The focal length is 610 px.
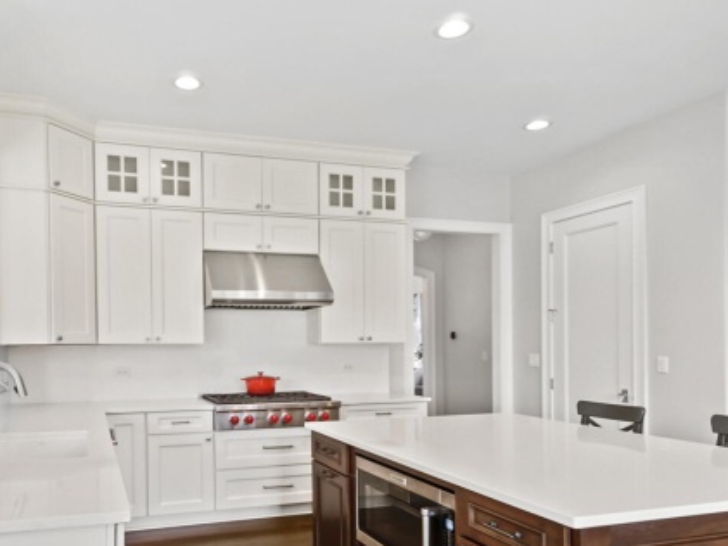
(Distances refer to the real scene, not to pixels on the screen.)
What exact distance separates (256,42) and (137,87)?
85 centimetres

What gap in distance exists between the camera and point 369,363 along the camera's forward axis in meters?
4.97

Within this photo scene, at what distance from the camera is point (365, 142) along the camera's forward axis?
4623mm

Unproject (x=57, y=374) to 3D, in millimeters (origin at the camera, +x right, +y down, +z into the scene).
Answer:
(-2125, 697, 3883)

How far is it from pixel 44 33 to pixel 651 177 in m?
3.73

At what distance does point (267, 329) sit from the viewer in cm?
466

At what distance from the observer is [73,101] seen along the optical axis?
138 inches

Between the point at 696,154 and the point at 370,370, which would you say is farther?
the point at 370,370

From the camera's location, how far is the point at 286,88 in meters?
3.56

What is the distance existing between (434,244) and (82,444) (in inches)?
238

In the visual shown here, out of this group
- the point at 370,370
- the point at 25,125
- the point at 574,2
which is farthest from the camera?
the point at 370,370

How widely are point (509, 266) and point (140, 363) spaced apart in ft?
10.5

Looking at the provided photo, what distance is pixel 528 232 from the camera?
538 cm

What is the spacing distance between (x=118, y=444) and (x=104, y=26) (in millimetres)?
2391

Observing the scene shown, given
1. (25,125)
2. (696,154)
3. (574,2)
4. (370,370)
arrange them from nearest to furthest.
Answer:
(574,2), (25,125), (696,154), (370,370)

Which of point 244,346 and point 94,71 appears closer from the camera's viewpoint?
point 94,71

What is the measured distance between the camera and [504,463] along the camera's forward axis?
2.02 meters

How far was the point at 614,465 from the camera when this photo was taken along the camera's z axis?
202cm

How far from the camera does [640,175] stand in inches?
175

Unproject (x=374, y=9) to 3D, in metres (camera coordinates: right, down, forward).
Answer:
(0.01, -1.13, 2.80)

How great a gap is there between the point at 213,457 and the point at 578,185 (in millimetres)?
3346

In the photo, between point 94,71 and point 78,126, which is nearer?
point 94,71

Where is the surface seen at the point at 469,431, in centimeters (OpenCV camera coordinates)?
(44, 71, 273)
